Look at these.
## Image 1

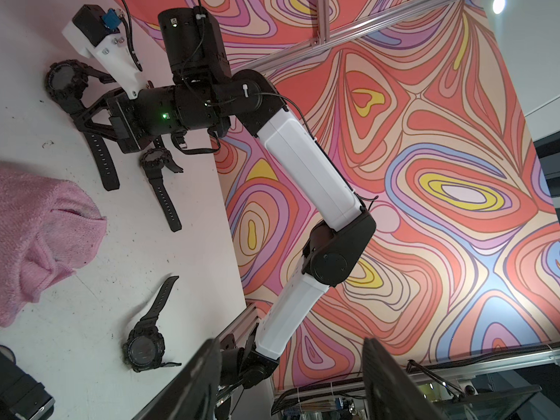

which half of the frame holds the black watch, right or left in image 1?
Left
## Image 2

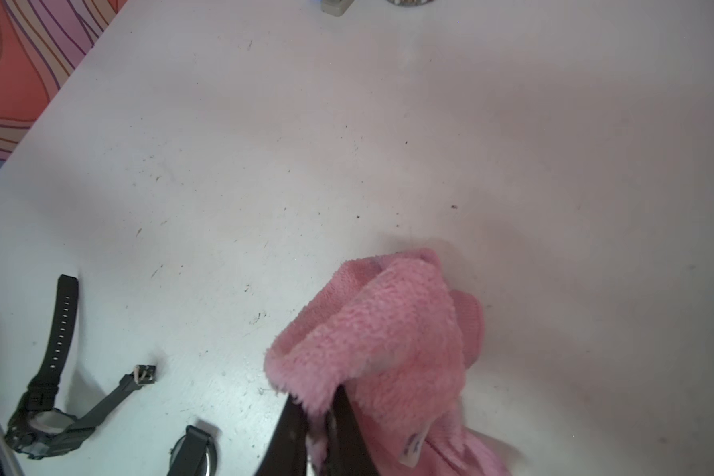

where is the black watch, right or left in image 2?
Left
